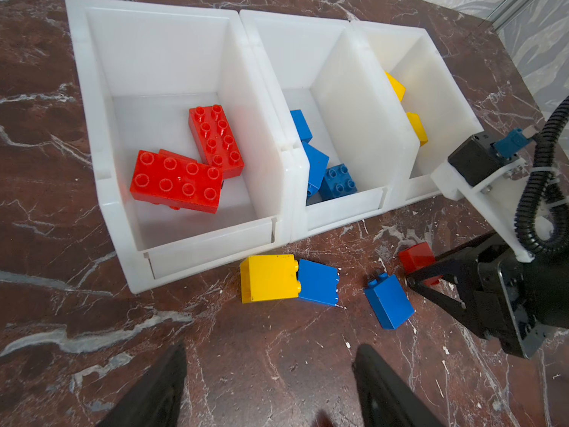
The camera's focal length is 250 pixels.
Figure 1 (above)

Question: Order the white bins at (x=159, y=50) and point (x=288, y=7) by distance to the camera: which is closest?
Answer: white bins at (x=159, y=50)

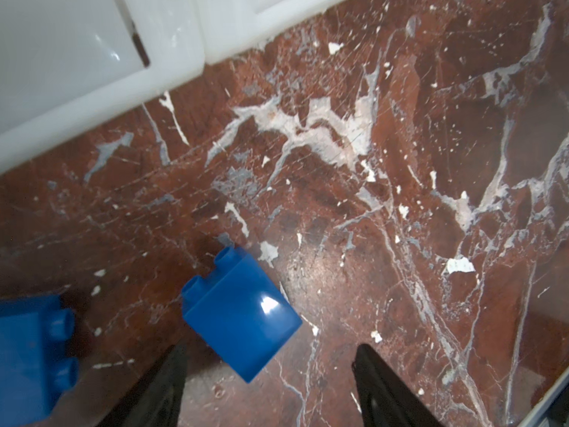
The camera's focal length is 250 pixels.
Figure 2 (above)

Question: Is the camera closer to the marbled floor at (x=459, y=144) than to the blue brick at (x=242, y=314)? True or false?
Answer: False.

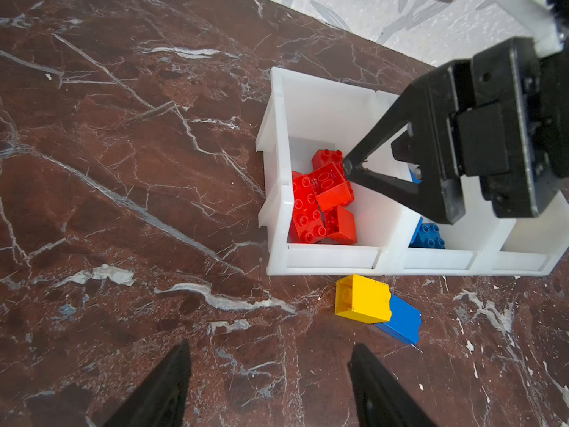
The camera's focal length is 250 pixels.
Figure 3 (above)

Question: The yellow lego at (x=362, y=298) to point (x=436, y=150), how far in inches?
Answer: 5.9

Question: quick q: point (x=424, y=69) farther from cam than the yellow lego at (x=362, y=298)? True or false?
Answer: True.

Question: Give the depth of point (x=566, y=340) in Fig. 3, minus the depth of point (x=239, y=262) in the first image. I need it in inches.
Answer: 4.8

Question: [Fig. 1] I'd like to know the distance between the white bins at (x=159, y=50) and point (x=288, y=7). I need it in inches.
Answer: 9.8

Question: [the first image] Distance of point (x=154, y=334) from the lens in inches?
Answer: 7.2

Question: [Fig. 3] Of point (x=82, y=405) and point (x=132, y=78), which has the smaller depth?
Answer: point (x=82, y=405)

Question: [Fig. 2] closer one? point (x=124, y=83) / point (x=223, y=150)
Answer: point (x=124, y=83)

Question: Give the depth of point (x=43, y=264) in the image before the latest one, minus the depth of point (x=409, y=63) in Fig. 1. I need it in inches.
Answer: -9.9

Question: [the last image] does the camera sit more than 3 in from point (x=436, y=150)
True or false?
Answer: True.

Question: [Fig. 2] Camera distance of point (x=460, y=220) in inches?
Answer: 6.6

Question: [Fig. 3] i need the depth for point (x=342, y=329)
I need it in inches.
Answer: 9.9

